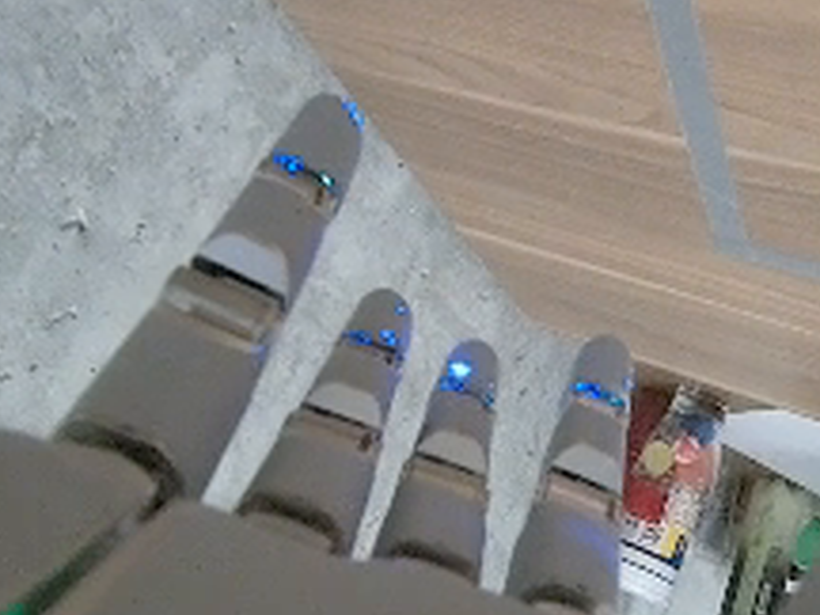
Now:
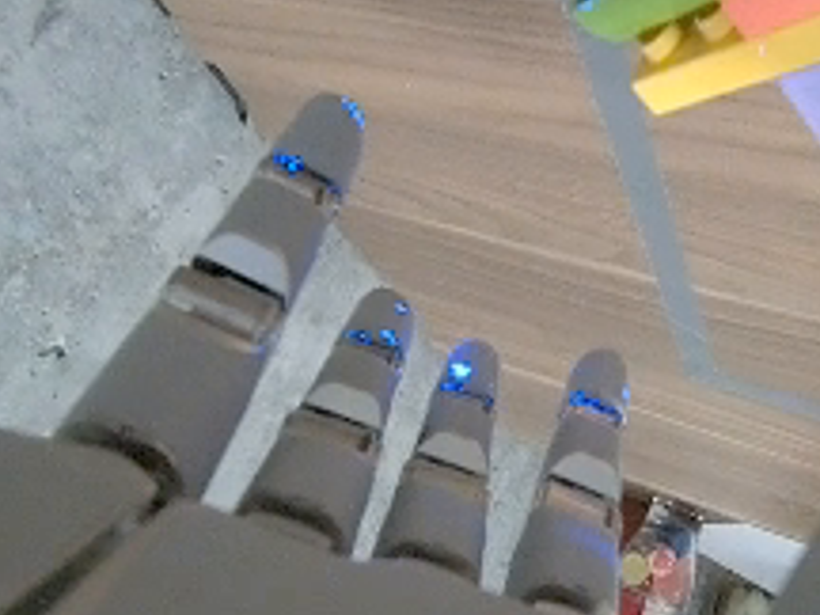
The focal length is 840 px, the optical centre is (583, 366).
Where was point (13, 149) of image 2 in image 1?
[18, 9]
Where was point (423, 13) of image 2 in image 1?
out of view
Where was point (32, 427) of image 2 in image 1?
[59, 302]
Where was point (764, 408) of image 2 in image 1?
[796, 280]
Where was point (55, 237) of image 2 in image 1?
[67, 105]
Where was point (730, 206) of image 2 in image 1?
[769, 52]
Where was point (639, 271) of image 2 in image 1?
[669, 133]
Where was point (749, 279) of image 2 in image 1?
[786, 135]
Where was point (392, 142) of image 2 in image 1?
out of view
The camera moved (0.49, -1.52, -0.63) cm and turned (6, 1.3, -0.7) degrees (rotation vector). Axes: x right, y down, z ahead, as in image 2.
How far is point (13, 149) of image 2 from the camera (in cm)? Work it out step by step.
Same point in image 1: (18, 9)
Lens distortion: small, but non-square pixels can throw off triangulation
Depth ≈ 33.5 cm
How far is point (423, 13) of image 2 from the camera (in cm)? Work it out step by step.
Same point in image 1: out of view, so can't triangulate
Depth ≈ 29.4 cm
